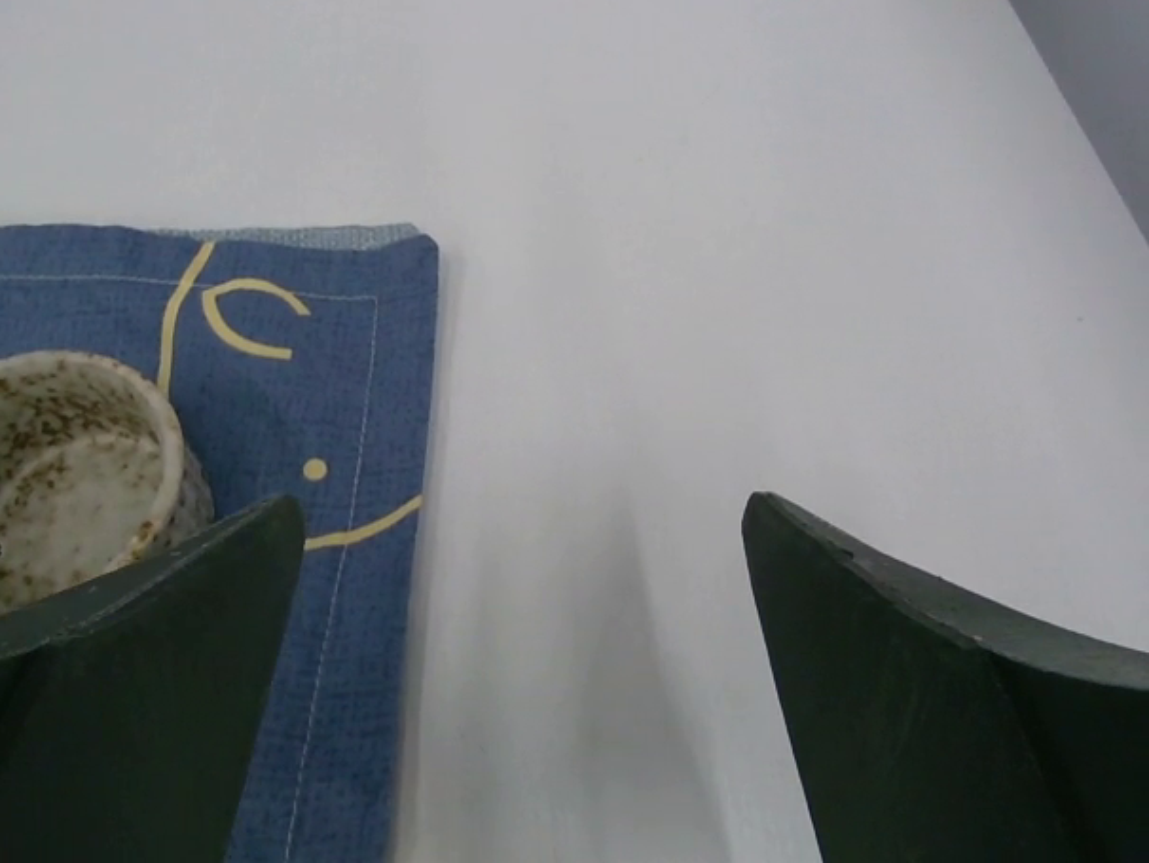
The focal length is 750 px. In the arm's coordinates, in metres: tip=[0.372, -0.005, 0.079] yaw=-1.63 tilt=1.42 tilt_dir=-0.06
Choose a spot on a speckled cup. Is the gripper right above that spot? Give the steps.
Speckled cup: pixel (69, 475)
Spot straight below the gripper: (514, 609)
Error right in the picture ≈ -0.127 m
Error up in the picture ≈ 0.033 m
Picture right, in the arm's axes = (cos(yaw), sin(yaw)) = (cos(-1.63), sin(-1.63)) = (-0.059, -0.998)
Picture up, in the arm's axes = (-sin(yaw), cos(yaw)) = (0.998, -0.059)
Move = error right · picture right + error up · picture up = -0.127 · (-0.059, -0.998) + 0.033 · (0.998, -0.059) = (0.040, 0.125) m
New position = tip + move = (0.372, -0.005) + (0.040, 0.125) = (0.412, 0.120) m
Distance to move = √(0.040² + 0.125²) = 0.131 m
Lined up (within 0.02 m)? 0.131 ≥ 0.02, so no
